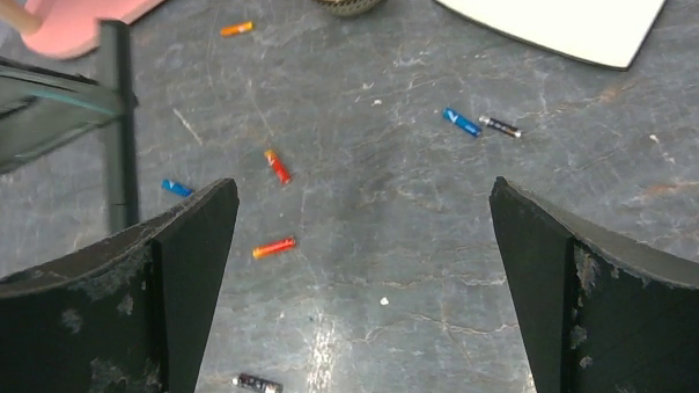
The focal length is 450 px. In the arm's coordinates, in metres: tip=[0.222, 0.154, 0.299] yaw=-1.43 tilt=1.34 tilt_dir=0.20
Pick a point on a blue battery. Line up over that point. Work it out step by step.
Blue battery: pixel (448, 113)
Going straight down, the gripper lands at: (445, 290)
Offset right in the image ≈ 0.019 m
Offset up in the image ≈ 0.169 m
Image right, in the arm's axes = (cos(yaw), sin(yaw)) = (cos(-1.43), sin(-1.43)) = (0.140, -0.990)
Image up, in the arm's axes = (-sin(yaw), cos(yaw)) = (0.990, 0.140)
Move = offset right × image right + offset up × image up = 0.019 × (0.140, -0.990) + 0.169 × (0.990, 0.140) = (0.170, 0.005) m
Target = tip + move = (0.222, 0.154) + (0.170, 0.005) = (0.392, 0.159) m
Distance to move = √(0.170² + 0.005²) = 0.170 m
Lined up to begin with (within 0.02 m)? 0.170 ≥ 0.02, so no
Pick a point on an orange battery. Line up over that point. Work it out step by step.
Orange battery: pixel (279, 246)
Going straight down, the gripper lands at: (445, 290)
Offset right in the image ≈ -0.160 m
Offset up in the image ≈ 0.049 m
Image right, in the arm's axes = (cos(yaw), sin(yaw)) = (cos(-1.43), sin(-1.43)) = (0.140, -0.990)
Image up, in the arm's axes = (-sin(yaw), cos(yaw)) = (0.990, 0.140)
Move = offset right × image right + offset up × image up = -0.160 × (0.140, -0.990) + 0.049 × (0.990, 0.140) = (0.026, 0.165) m
Target = tip + move = (0.222, 0.154) + (0.026, 0.165) = (0.248, 0.319) m
Distance to move = √(0.026² + 0.165²) = 0.167 m
Lined up to begin with (within 0.02 m)? 0.167 ≥ 0.02, so no
